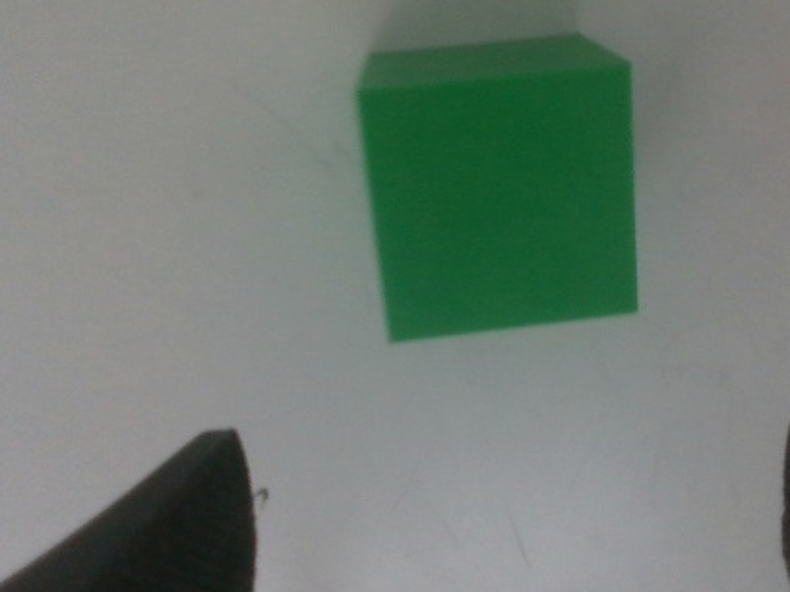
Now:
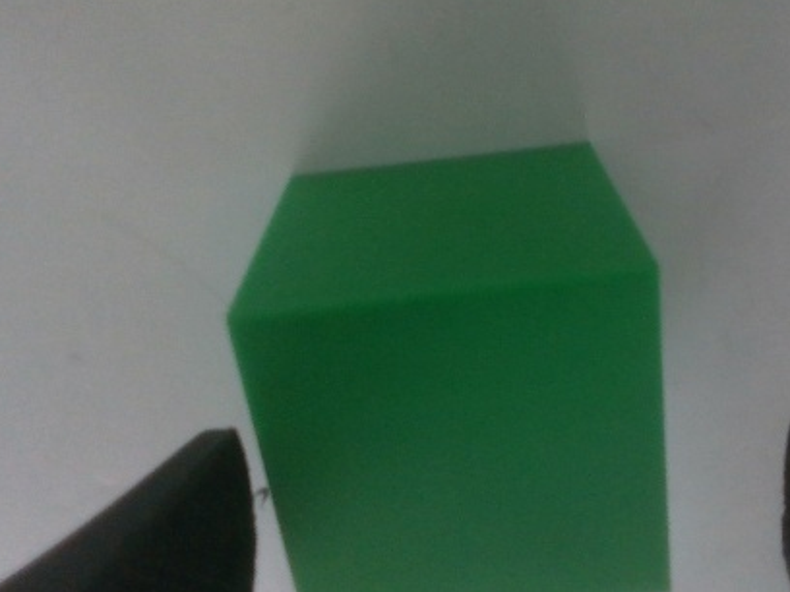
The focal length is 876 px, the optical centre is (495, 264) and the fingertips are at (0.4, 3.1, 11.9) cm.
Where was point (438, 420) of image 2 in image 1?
[480, 172]
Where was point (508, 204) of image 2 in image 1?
[525, 57]
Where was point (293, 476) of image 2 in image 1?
[392, 204]
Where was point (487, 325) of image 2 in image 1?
[514, 105]
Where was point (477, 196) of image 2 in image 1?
[503, 55]
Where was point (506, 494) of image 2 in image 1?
[523, 227]
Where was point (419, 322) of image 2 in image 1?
[471, 101]
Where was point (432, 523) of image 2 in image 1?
[473, 248]
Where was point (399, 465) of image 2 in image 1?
[453, 204]
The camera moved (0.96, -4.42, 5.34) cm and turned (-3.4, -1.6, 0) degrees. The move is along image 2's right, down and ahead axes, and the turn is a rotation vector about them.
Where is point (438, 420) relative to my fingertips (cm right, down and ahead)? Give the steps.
Same point in image 1: (480, 172)
Lens distortion: small
Without the rotation = (480, 172) rotated by (3.4, 1.6, 0) degrees = (504, 119)
Disparity in y = 119 - 420 = -301 px
Pixels from centre = 119 - 264 = -145 px
Depth = (focal length * move down - pixels from centre * move ahead) / disparity = (876 * (-4.42) - (-145) * 5.34) / (-301) = (-3871.92 - (-774.3)) / (-301) = -3097.62 / (-301) = 10.3 cm
Right of the camera = (x - centre x) * depth / focal length = (438 - 495) * 10.3 / 876 = -0.7 cm
Down from the camera = (y - centre y) * depth / focal length = (420 - 264) * 10.3 / 876 = 1.8 cm
From the fingertips = (right, down, depth) - fingertips = (-0.7, 1.8, 10.3) - (0.4, 3.1, 11.9) = (-1.1, -1.3, -1.6) cm
Between the fingers? no
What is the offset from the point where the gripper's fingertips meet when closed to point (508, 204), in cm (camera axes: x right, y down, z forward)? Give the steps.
Same point in image 1: (525, 57)
Lens distortion: small
Without the rotation = (525, 57) rotated by (3.4, 1.6, 0) degrees = (550, 1)
Disparity in y = 1 - 204 = -203 px
Pixels from centre = 1 - 264 = -263 px
Depth = (focal length * move down - pixels from centre * move ahead) / disparity = (876 * (-4.42) - (-263) * 5.34) / (-203) = (-3871.92 - (-1404.42)) / (-203) = -2467.5 / (-203) = 12.2 cm
Right of the camera = (x - centre x) * depth / focal length = (508 - 495) * 12.2 / 876 = 0.2 cm
Down from the camera = (y - centre y) * depth / focal length = (204 - 264) * 12.2 / 876 = -0.8 cm
From the fingertips = (right, down, depth) - fingertips = (0.2, -0.8, 12.2) - (0.4, 3.1, 11.9) = (-0.2, -3.9, 0.3) cm
Between the fingers? no
